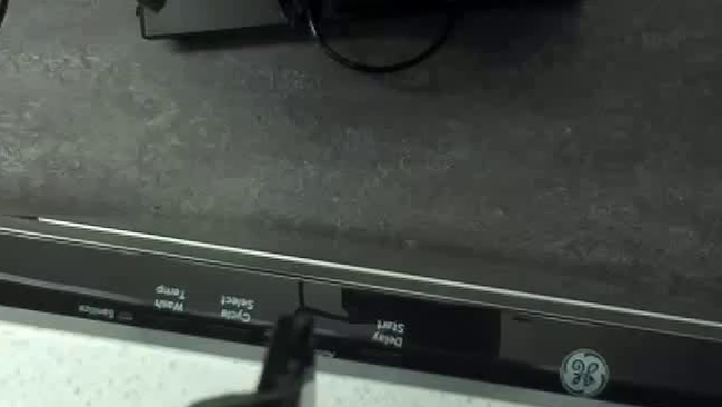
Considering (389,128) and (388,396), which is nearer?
(388,396)

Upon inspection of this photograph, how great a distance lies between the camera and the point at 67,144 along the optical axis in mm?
1213

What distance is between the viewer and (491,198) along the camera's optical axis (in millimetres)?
1155

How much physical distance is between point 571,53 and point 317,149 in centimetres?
38.3

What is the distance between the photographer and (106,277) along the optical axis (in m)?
0.370

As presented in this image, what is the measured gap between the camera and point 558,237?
1.145 metres

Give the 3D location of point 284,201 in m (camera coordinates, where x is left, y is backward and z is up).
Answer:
(0.110, -1.181, 0.002)

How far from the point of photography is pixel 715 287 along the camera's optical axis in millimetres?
1122

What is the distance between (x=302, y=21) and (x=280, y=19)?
0.031 meters

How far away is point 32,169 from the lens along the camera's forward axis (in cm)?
121.7

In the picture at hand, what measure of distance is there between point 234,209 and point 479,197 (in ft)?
1.157

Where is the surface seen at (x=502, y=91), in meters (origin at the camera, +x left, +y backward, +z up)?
(-0.200, -1.159, 0.157)

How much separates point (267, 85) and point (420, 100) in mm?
222

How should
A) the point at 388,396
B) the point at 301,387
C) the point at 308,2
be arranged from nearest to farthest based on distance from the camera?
the point at 301,387 < the point at 388,396 < the point at 308,2

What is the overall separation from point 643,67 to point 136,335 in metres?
0.993

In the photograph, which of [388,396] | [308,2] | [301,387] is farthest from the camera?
[308,2]

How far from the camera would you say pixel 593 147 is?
1.145 metres

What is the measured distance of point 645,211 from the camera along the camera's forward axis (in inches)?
44.71

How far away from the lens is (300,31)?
1184 millimetres

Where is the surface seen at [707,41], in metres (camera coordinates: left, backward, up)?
(-0.479, -1.135, 0.223)

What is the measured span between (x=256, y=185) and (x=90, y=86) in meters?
0.285

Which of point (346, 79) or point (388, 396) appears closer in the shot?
point (388, 396)

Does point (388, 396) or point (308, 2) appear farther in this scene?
point (308, 2)
